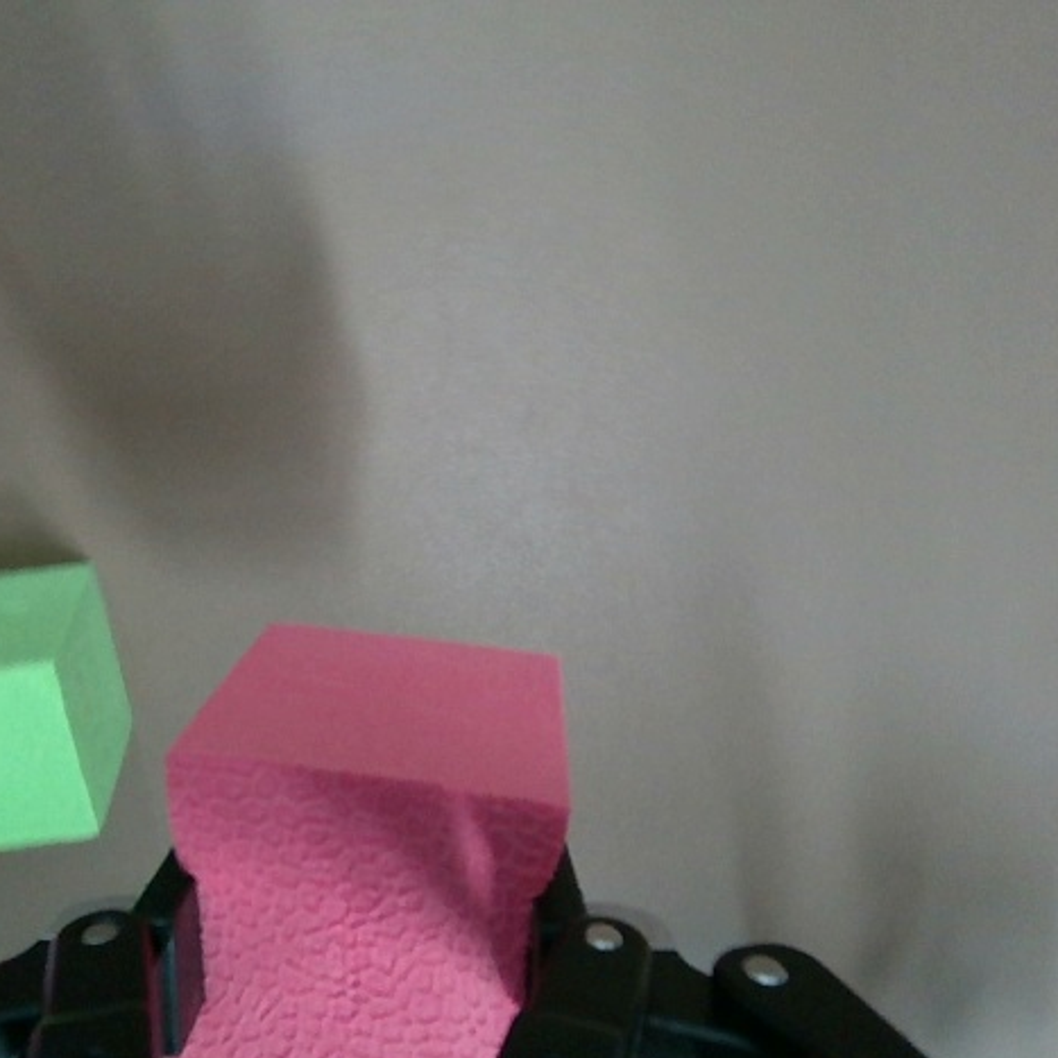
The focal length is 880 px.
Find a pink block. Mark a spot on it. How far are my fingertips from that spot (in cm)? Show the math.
Where the fingertips would meet: at (375, 885), depth ≈ 16.4 cm
Pink block: at (370, 782), depth ≈ 12.2 cm
Forward = object depth - fingertip depth = 12.2 - 16.4 = -4.2 cm
Right of the fingertips ≈ 0.2 cm
Down from the fingertips ≈ -3.0 cm
Distance = √(forward² + right² + down²) = √((-4.2)² + 0.2² + (-3.0)²) = 5.2 cm
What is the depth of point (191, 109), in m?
0.234
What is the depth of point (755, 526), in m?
0.308
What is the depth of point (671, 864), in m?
0.365
